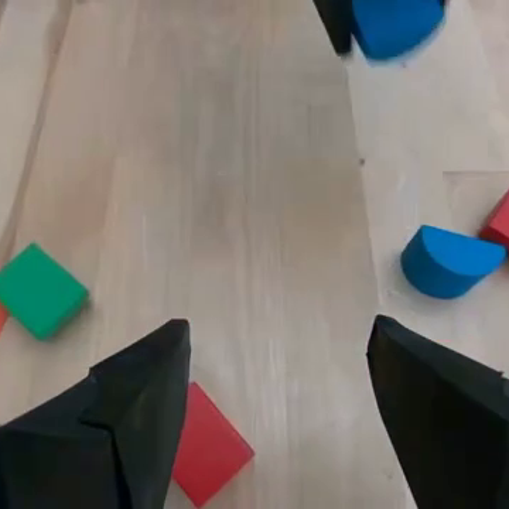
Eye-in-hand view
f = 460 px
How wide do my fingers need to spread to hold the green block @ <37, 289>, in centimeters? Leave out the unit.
4.0
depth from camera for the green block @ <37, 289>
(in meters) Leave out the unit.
0.207
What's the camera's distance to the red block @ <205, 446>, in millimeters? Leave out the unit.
179
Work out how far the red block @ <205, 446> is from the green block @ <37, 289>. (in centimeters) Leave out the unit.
10.2
